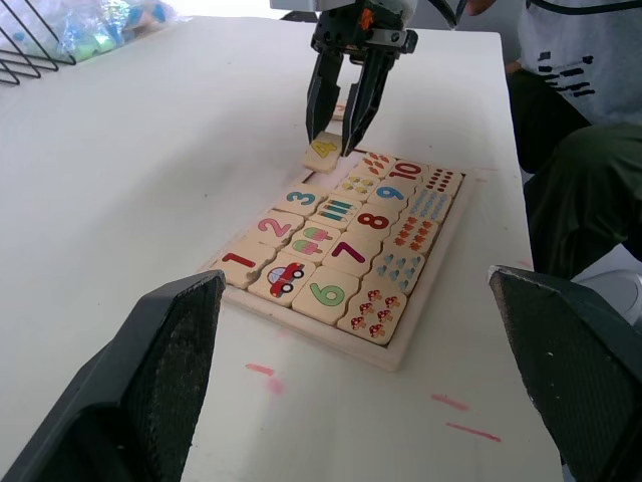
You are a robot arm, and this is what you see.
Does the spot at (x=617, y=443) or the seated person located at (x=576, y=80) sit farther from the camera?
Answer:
seated person located at (x=576, y=80)
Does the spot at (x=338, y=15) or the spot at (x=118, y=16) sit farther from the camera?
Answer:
spot at (x=118, y=16)
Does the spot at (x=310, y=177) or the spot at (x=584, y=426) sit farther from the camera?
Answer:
spot at (x=310, y=177)
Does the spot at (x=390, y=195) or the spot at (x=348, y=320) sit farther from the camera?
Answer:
spot at (x=390, y=195)
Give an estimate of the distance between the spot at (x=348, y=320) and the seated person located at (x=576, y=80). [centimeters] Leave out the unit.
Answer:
85.9
